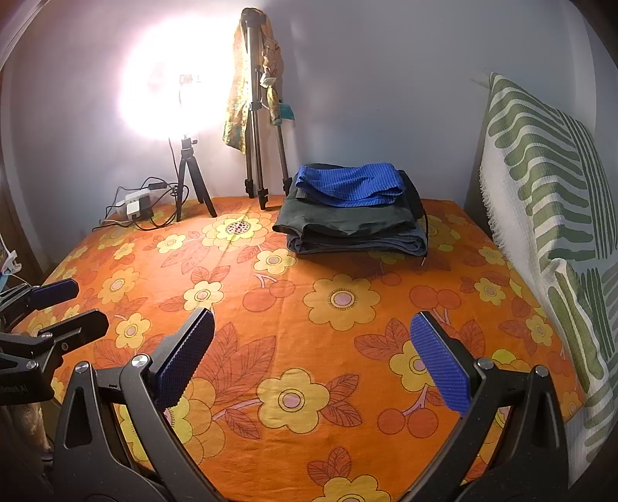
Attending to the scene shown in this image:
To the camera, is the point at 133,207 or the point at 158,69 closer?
the point at 158,69

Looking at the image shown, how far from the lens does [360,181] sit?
0.452 m

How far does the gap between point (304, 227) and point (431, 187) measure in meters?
0.469

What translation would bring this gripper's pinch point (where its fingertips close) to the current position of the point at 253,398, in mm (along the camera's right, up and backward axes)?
(-60, -123, -76)

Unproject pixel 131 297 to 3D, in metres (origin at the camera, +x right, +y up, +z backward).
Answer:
(-0.309, -0.092, -0.320)

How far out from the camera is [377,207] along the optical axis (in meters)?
0.406

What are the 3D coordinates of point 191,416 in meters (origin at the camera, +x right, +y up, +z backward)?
(-0.125, -0.181, -0.177)

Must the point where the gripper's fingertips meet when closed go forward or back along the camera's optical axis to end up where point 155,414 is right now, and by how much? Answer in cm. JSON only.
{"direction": "back", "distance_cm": 8.8}

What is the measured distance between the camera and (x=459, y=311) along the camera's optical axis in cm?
28.9

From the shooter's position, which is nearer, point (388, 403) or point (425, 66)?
point (388, 403)

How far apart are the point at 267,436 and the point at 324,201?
38.3 cm

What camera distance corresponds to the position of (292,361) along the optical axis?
0.246 m

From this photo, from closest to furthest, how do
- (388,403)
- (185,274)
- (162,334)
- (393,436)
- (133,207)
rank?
(393,436)
(388,403)
(162,334)
(185,274)
(133,207)

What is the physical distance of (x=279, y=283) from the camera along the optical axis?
1.161 feet

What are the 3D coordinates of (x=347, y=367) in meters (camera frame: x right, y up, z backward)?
(0.041, -0.136, -0.237)

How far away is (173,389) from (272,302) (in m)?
0.262

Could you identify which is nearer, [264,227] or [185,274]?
[185,274]

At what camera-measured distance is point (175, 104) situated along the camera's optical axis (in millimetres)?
437

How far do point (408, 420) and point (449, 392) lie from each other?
173 millimetres

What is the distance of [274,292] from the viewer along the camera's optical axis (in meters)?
0.339

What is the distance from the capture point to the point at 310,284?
35.2 cm

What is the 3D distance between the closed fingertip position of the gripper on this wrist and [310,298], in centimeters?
20.2

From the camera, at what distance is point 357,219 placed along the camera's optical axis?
1.263 feet

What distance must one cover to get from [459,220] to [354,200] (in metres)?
0.308

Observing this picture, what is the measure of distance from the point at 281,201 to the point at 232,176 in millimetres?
164

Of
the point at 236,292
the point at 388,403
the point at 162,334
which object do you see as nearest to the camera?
the point at 388,403

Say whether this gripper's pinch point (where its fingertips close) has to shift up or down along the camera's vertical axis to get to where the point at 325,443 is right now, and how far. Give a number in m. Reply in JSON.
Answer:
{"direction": "down", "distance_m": 0.149}
